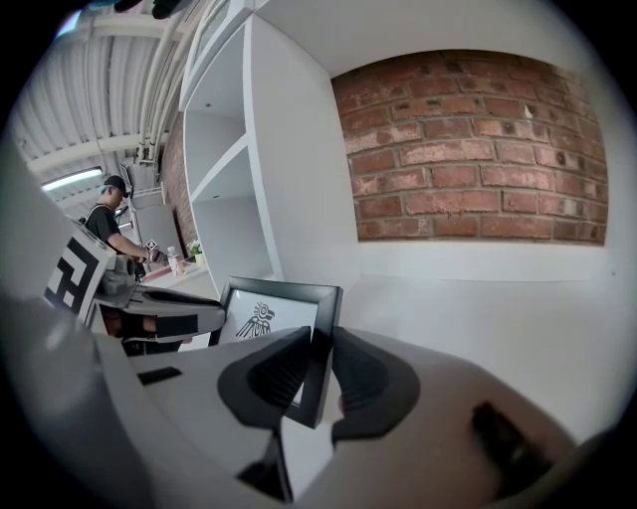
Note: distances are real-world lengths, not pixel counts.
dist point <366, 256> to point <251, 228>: 32 cm
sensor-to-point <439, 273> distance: 26 cm
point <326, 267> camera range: 22 cm
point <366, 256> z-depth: 34 cm
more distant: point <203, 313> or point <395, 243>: point <395, 243>
